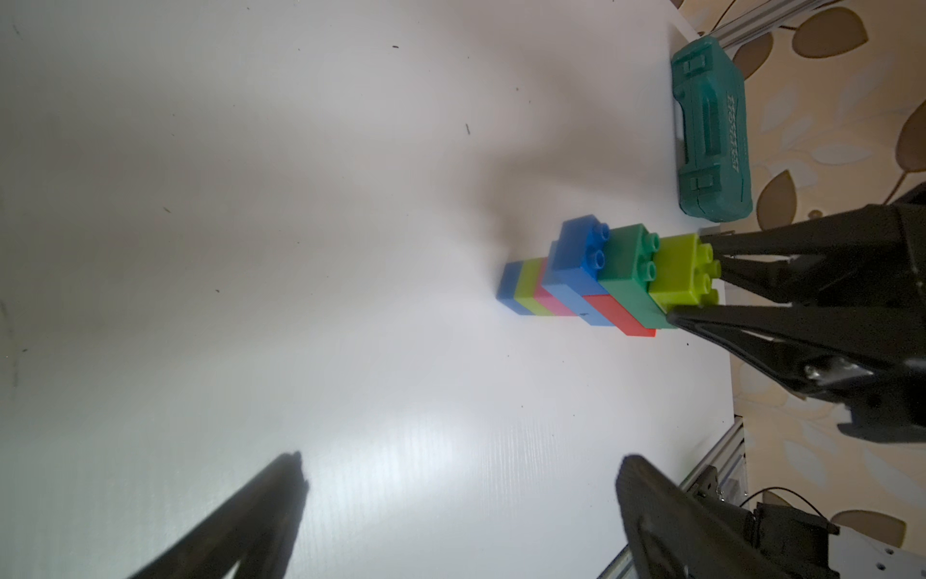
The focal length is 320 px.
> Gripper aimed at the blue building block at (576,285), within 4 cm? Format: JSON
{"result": false}
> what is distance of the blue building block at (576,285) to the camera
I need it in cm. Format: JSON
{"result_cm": 20.4}
